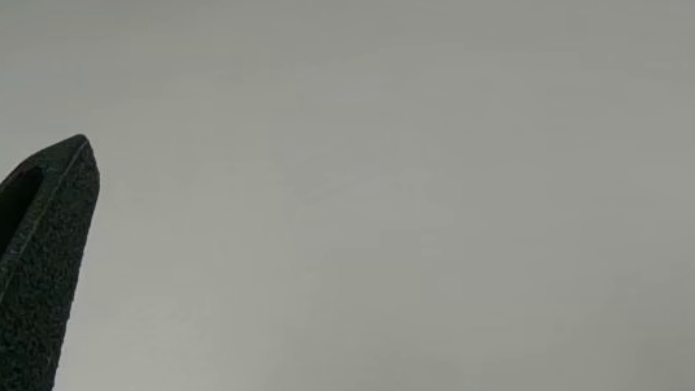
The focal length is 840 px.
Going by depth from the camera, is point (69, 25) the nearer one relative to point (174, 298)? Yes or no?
No.
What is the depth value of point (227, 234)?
30.6 cm.
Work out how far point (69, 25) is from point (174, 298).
19.6 cm.
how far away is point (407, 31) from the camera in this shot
40.1 cm.
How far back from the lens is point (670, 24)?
39.5 cm.
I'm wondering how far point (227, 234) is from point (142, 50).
13.7 cm.
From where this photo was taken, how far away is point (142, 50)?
40.0 cm.
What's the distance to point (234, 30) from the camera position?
40.8 cm.
